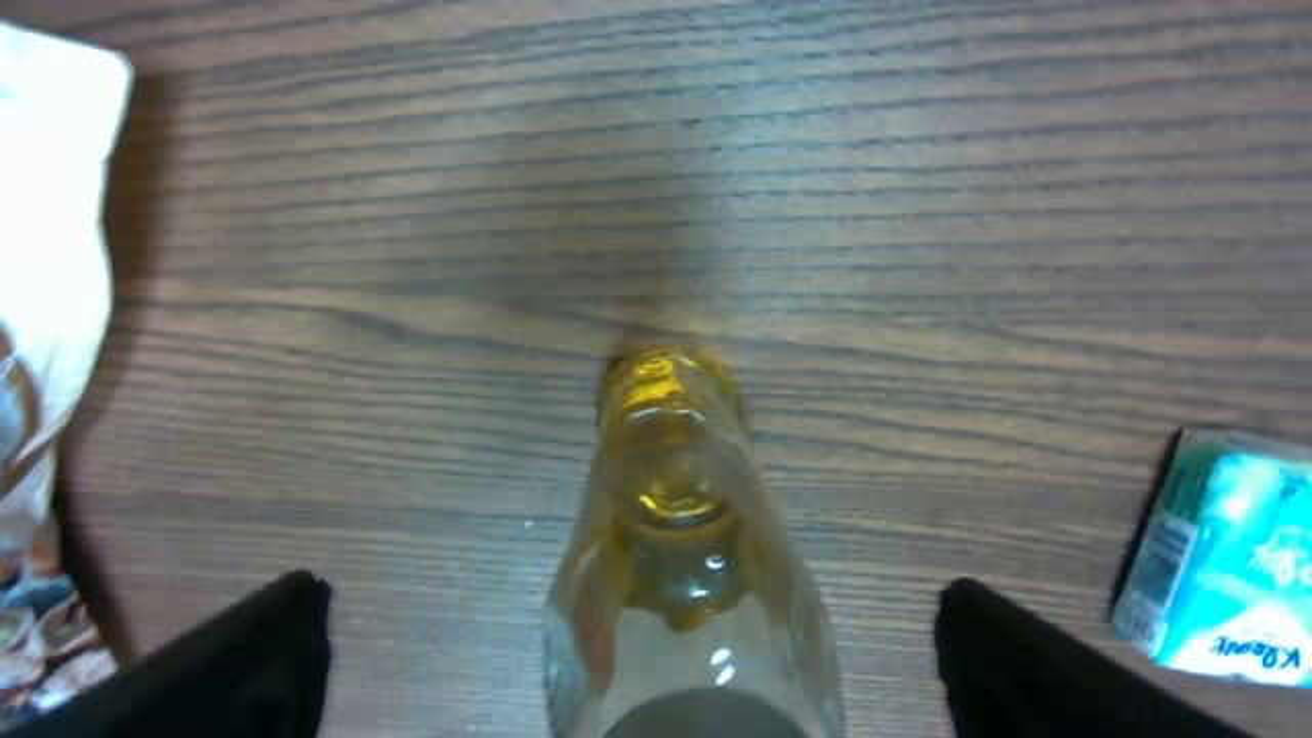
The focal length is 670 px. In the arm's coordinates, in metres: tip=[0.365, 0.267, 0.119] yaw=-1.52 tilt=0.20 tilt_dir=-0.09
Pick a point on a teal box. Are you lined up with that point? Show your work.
Teal box: pixel (1214, 605)
Where the gripper would land: (641, 386)
Offset right in the picture ≈ 0.178 m
Offset up in the picture ≈ -0.064 m
Picture right, in the arm's axes = (cos(yaw), sin(yaw)) = (cos(-1.52), sin(-1.52)) = (0.051, -0.999)
Picture up, in the arm's axes = (-sin(yaw), cos(yaw)) = (0.999, 0.051)
Move = offset right × picture right + offset up × picture up = 0.178 × (0.051, -0.999) + (-0.064) × (0.999, 0.051) = (-0.055, -0.181) m
Goal = tip + move = (0.365, 0.267) + (-0.055, -0.181) = (0.310, 0.086) m
Distance to move = √((-0.055)² + (-0.181)²) = 0.189 m
Lined up (within 0.02 m)? 0.189 ≥ 0.02, so no
